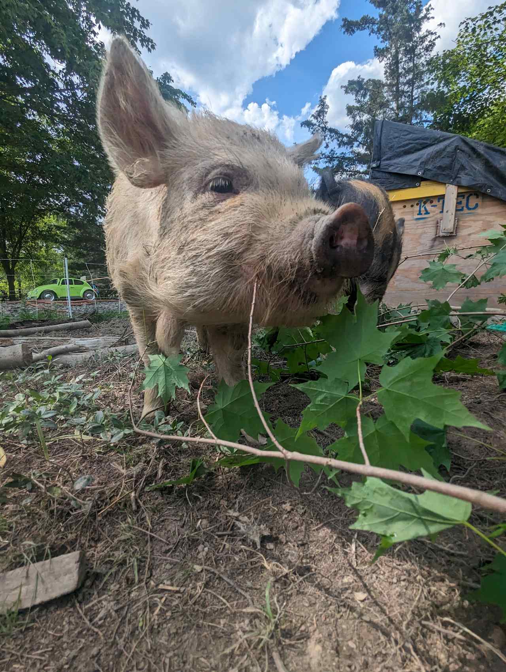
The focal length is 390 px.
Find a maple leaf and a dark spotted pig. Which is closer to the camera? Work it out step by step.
Maple leaf: pixel (401, 511), depth ≈ 25.7 cm
Dark spotted pig: pixel (380, 230), depth ≈ 81.9 cm
Compare the depths: 25.7 < 81.9
Closer: maple leaf
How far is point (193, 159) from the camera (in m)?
0.472
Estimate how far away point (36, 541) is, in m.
0.361
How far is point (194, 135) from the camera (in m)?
0.493
